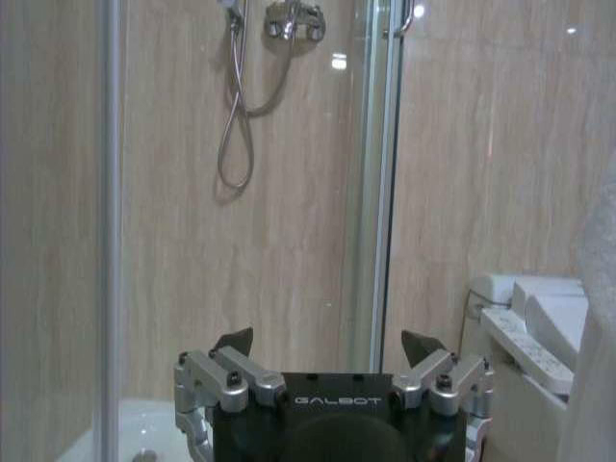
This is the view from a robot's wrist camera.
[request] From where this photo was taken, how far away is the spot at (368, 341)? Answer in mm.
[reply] 722 millimeters
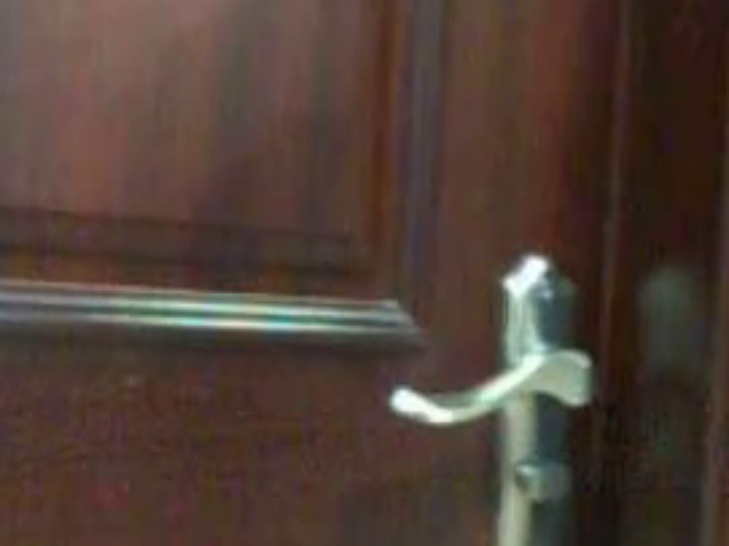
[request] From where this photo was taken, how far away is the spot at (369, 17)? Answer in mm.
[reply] 493 millimeters
